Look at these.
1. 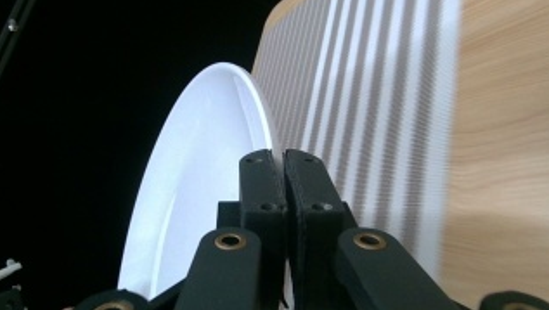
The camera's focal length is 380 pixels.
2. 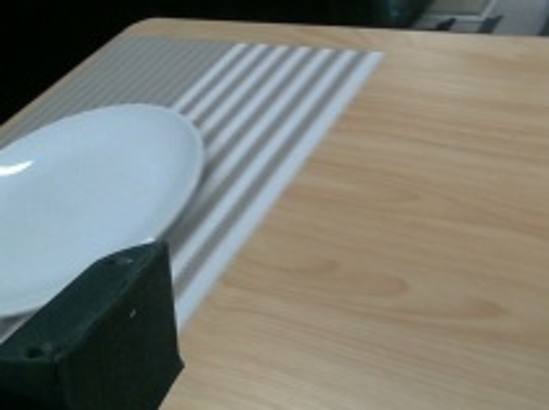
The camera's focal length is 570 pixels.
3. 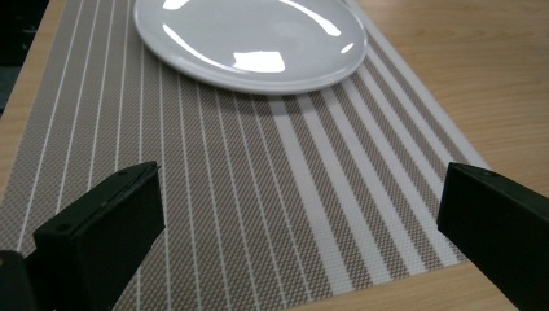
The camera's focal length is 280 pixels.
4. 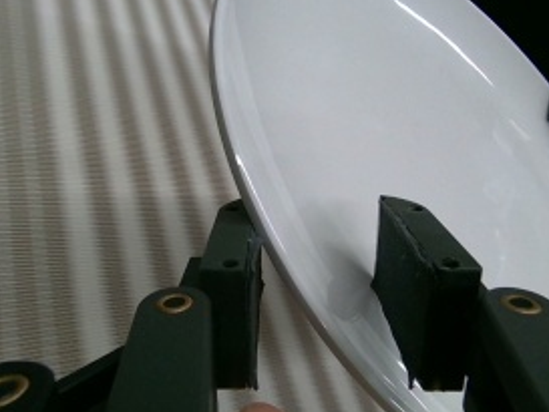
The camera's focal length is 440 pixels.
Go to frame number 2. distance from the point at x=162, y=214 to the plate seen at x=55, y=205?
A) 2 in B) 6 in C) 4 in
C)

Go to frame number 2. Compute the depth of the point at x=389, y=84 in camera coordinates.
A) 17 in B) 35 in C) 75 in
A)

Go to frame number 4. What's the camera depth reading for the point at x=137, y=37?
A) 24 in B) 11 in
B)

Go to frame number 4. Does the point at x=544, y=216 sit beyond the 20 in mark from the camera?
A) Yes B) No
B)

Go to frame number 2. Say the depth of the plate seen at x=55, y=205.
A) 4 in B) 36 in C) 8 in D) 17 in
D)

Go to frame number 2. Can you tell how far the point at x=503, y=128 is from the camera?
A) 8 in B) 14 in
B)

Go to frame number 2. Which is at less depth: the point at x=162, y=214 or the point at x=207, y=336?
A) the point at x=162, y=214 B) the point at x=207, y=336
B)

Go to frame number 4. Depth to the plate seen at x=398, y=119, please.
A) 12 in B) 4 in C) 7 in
C)

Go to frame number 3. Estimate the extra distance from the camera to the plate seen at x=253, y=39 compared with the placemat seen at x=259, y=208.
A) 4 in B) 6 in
A)

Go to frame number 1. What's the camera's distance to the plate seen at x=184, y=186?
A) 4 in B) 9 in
B)

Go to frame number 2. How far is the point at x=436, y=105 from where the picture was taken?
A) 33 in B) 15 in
B)

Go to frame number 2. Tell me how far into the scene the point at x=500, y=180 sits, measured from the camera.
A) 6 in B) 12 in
B)

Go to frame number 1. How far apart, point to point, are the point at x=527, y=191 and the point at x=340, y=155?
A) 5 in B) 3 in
A)

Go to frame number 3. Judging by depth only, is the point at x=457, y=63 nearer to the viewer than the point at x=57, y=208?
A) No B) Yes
A)

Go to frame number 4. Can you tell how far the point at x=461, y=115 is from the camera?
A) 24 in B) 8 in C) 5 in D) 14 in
B)

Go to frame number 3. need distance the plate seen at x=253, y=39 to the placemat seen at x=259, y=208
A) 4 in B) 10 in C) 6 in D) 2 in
C)

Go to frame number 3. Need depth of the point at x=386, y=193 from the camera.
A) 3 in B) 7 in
B)

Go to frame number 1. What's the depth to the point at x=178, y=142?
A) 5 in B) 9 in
B)

